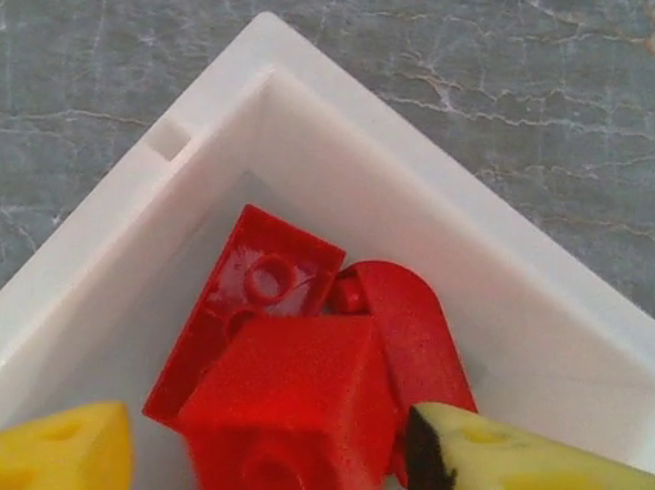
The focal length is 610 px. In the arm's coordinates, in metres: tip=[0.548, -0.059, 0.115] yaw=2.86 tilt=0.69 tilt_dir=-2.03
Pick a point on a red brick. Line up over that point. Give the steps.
Red brick: pixel (294, 383)
Going straight down, the gripper lands at: (223, 396)
Offset right in the picture ≈ 0.009 m
Offset up in the picture ≈ 0.007 m
Picture right, in the arm's axes = (cos(yaw), sin(yaw)) = (cos(2.86), sin(2.86)) = (-0.961, 0.278)
Picture up, in the arm's axes = (-sin(yaw), cos(yaw)) = (-0.278, -0.961)
Move = offset right * picture right + offset up * picture up = 0.009 * (-0.961, 0.278) + 0.007 * (-0.278, -0.961) = (-0.011, -0.004) m
Goal = tip + move = (0.548, -0.059) + (-0.011, -0.004) = (0.537, -0.063) m
Length of the move = sqrt((-0.011)^2 + (-0.004)^2) = 0.012 m
Already lined up (within 0.02 m)? 0.012 < 0.02, so yes
